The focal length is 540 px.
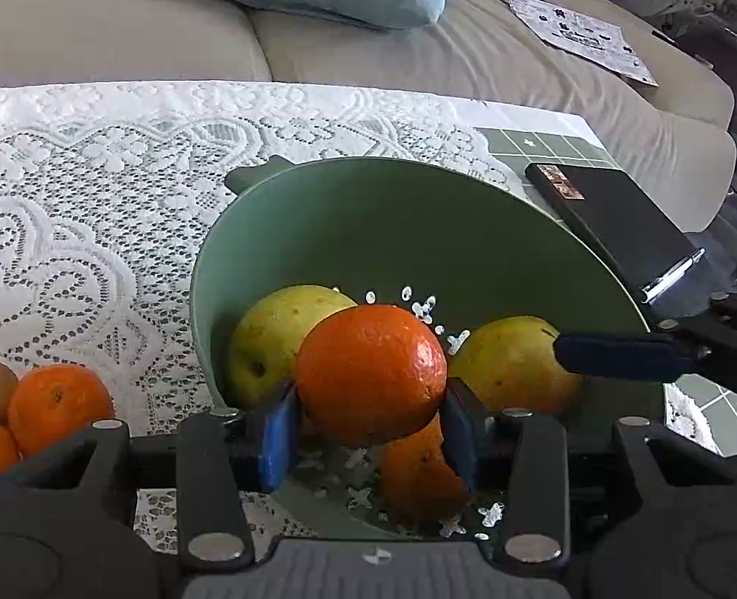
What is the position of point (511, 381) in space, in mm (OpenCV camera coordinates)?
(61, 36, 224)

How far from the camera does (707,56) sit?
4.170 feet

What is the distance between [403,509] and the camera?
21.2cm

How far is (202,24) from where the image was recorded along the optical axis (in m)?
0.545

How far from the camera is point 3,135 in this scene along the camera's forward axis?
324mm

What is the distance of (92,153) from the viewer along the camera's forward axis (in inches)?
13.20

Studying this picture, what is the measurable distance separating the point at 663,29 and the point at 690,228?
73.5cm

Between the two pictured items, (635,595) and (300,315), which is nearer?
(635,595)

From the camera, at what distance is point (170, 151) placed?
14.11 inches

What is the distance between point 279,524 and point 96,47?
485 mm

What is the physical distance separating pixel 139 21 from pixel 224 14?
119mm

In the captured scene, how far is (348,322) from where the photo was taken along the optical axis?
0.147 m

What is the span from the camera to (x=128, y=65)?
44.7 cm

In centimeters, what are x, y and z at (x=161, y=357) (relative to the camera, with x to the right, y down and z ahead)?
(-10.0, 2.9, 24.6)

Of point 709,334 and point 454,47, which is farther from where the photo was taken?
point 454,47

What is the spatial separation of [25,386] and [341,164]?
0.566 feet

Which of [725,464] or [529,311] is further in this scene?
[529,311]

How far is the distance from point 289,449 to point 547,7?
1095 mm

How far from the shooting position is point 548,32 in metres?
0.874

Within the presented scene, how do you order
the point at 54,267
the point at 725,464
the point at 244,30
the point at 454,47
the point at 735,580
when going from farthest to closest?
the point at 454,47 → the point at 244,30 → the point at 54,267 → the point at 725,464 → the point at 735,580

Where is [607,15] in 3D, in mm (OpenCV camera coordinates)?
(567, -662, 1051)

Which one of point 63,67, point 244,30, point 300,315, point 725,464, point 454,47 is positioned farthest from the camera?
point 454,47

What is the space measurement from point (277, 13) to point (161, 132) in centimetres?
35.9
